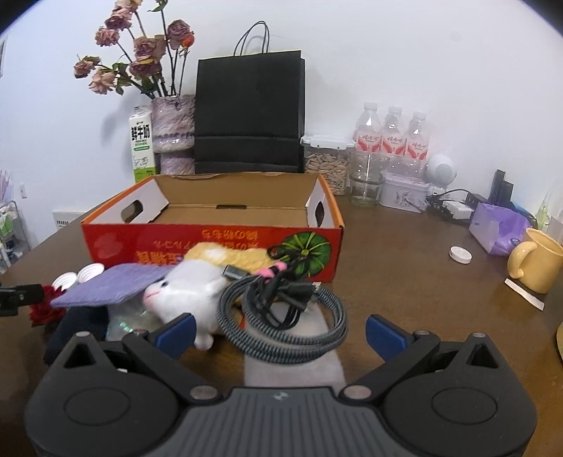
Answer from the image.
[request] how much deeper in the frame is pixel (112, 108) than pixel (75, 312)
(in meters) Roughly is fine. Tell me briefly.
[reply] The front-to-back separation from pixel (75, 312) back to pixel (112, 108) is 0.46 m.
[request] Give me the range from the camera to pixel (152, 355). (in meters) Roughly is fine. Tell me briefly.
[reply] In this image, the depth of pixel (152, 355) is roughly 0.07 m.
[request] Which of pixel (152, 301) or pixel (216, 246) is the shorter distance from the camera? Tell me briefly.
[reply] Of pixel (152, 301) and pixel (216, 246), the one in front from the camera's view is pixel (152, 301).
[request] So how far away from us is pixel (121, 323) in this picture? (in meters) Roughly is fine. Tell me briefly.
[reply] The depth of pixel (121, 323) is 0.17 m.
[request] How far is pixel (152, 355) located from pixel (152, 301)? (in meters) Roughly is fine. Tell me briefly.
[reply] The estimated distance from pixel (152, 301) to pixel (152, 355) is 0.12 m.
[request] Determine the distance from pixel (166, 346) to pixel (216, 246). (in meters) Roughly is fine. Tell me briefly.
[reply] The distance separating pixel (166, 346) and pixel (216, 246) is roughly 0.15 m.
